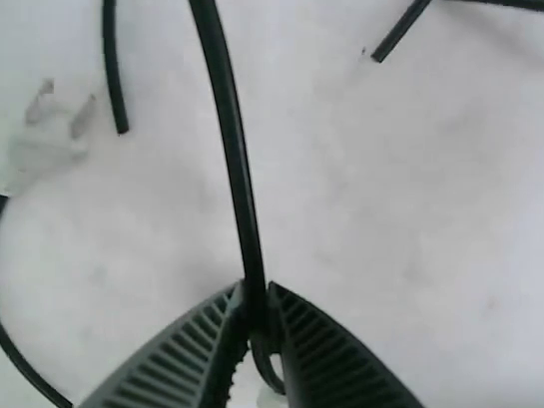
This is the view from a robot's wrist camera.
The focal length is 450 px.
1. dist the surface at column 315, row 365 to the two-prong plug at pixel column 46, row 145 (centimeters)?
Somewhere around 12.1 centimeters.
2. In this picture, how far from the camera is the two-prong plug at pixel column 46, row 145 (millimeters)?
159 millimeters, roughly.
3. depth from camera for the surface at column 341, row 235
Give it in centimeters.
I'd say 17.3 centimeters.
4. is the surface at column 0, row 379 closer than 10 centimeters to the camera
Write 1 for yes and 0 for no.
0
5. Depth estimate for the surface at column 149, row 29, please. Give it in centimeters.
It's roughly 14.0 centimeters from the lens.
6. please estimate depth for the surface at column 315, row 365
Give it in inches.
Roughly 3.8 inches.
